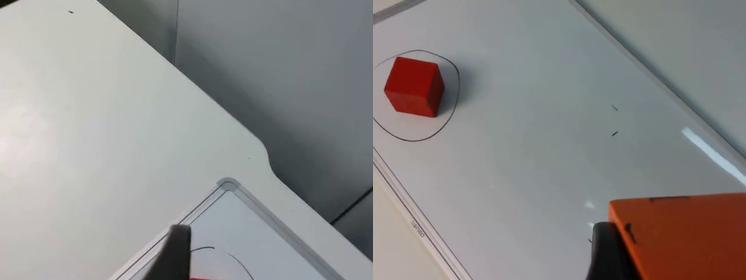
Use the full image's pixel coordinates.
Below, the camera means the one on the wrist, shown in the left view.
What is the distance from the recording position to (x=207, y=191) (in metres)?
0.516

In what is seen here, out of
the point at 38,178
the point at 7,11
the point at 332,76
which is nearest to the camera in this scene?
the point at 332,76

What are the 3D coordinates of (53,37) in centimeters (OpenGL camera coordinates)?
(-22.3, 17.1, -64.3)

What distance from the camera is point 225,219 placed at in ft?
1.615

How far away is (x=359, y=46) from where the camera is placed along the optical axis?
1.346ft

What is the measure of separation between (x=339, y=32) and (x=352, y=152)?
0.163 meters

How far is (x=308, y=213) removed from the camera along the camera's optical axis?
516 millimetres

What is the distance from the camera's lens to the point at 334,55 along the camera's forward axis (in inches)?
17.32

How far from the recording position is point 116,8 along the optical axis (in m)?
0.769

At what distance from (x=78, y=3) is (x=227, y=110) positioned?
0.332 metres

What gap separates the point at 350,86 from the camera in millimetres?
445

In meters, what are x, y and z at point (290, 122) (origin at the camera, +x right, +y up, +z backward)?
(0.154, 0.026, -0.561)

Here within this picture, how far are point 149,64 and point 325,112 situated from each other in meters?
0.292

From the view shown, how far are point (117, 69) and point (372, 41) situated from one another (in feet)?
1.237

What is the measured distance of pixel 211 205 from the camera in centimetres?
50.2

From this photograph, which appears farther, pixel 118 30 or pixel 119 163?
pixel 118 30

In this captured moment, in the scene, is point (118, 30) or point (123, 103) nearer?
point (123, 103)
